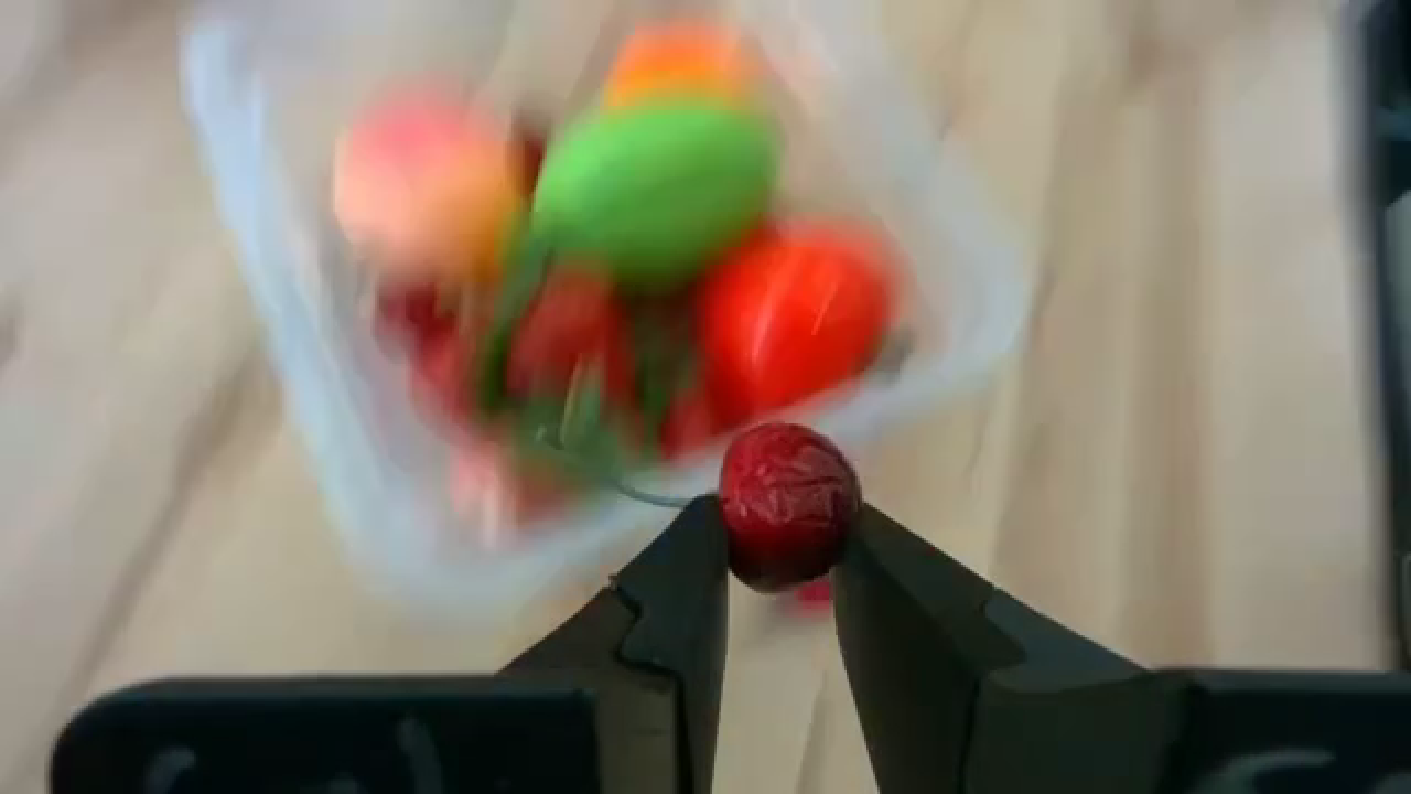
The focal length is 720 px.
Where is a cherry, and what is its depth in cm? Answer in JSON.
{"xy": [790, 492], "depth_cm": 9.3}
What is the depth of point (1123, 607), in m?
0.226
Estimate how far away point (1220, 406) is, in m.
0.255
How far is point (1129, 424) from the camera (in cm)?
24.7
